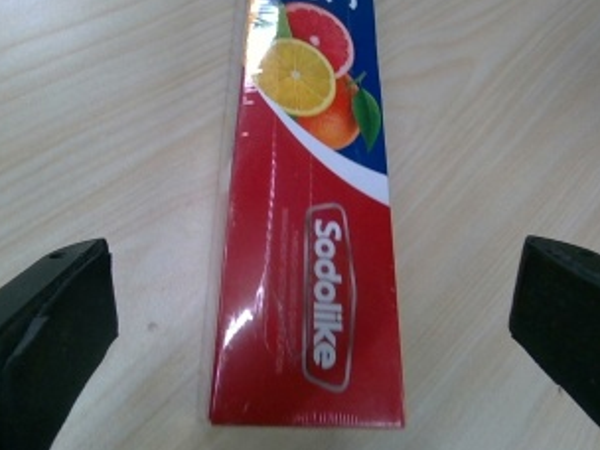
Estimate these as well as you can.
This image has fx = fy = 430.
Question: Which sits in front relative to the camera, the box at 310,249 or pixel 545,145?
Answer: the box at 310,249

